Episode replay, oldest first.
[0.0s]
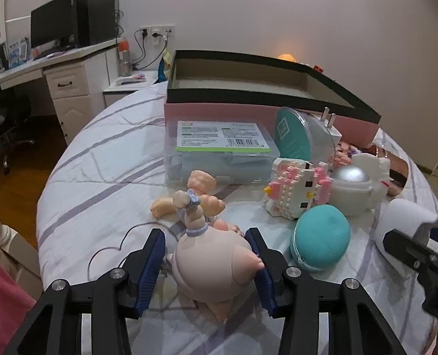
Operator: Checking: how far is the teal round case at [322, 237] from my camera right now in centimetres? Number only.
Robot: 10.8
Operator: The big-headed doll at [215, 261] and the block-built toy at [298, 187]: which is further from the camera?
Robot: block-built toy
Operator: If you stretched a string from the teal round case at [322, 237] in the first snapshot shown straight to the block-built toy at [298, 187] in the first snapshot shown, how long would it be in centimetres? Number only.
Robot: 3.7
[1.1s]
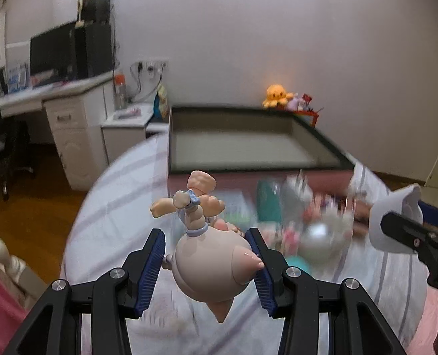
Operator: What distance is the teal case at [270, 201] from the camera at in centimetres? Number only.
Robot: 21.3
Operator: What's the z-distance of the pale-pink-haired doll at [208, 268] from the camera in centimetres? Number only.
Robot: 8.2
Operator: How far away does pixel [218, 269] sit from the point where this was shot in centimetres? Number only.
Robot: 8.1
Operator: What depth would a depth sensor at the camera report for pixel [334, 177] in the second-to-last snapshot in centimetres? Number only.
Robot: 14.9
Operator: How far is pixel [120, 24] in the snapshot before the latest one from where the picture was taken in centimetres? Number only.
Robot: 101.2
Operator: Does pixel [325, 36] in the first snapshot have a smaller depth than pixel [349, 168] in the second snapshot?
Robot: no
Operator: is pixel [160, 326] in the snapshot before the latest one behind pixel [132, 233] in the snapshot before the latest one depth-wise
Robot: no
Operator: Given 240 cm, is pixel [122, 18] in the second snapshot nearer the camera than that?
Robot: yes
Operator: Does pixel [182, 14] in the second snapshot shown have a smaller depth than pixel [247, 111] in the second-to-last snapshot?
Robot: no
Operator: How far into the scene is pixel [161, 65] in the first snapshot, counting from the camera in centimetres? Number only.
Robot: 109.6
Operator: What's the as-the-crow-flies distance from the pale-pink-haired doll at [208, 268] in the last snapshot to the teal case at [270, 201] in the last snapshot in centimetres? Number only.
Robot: 14.4
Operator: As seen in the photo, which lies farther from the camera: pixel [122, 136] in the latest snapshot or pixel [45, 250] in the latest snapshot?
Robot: pixel [122, 136] in the latest snapshot
